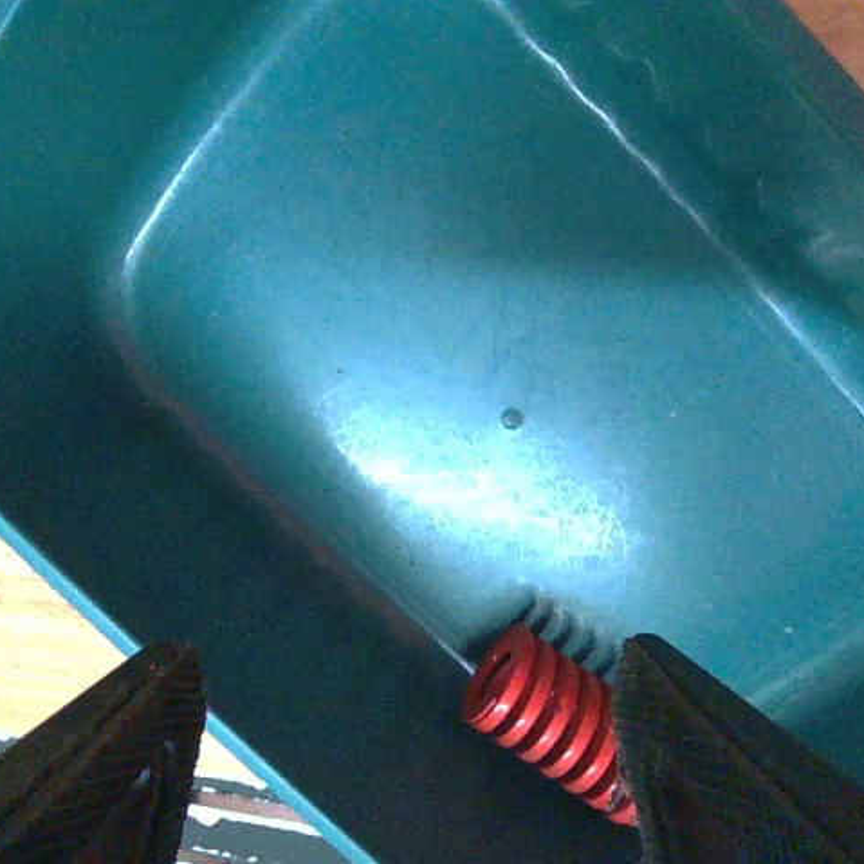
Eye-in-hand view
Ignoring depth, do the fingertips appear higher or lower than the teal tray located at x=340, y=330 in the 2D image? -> Lower
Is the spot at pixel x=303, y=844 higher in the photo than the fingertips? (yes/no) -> No
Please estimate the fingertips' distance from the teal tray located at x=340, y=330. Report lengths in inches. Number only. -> 4.2
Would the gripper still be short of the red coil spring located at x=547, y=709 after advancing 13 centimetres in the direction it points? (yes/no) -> No
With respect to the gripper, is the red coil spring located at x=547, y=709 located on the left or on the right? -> right
